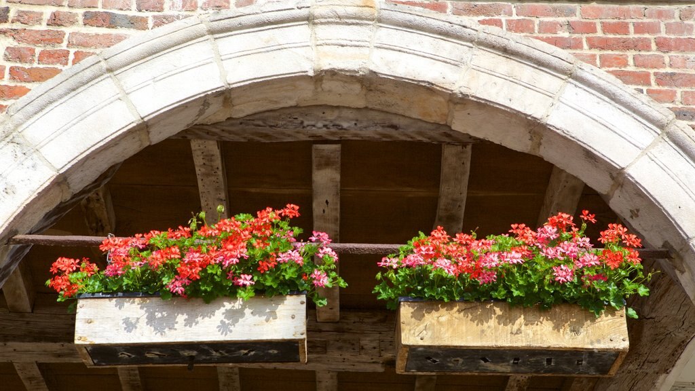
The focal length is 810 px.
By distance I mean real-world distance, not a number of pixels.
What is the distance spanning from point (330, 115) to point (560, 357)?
1.32 meters

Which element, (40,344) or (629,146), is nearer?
(629,146)

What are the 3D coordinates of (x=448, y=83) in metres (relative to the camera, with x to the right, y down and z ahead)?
(0.39, -0.43, 3.12)

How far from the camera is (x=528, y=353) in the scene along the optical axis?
111 inches

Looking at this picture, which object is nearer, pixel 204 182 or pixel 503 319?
pixel 503 319

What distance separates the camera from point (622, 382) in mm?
4215

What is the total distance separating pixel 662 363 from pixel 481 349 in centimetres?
167

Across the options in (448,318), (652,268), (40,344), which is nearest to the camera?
(448,318)

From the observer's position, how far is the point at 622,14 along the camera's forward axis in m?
3.38

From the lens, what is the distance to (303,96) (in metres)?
3.27

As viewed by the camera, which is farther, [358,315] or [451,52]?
[358,315]

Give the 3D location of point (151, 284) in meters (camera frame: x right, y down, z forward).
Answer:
(-0.69, 0.31, 2.84)

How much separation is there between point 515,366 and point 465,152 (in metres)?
1.22

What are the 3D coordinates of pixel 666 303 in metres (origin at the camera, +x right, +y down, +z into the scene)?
(1.48, 0.50, 3.75)

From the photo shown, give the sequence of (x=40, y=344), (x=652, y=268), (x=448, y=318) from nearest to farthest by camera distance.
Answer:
(x=448, y=318) < (x=652, y=268) < (x=40, y=344)

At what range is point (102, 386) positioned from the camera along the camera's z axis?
517 cm

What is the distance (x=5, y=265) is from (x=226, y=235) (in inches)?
36.2

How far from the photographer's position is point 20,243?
295 cm

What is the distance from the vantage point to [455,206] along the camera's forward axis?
3990 millimetres

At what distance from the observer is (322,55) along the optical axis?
3.16 meters

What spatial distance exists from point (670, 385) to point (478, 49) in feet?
7.16

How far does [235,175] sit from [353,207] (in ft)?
2.11

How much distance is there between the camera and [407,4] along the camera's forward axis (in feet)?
10.9
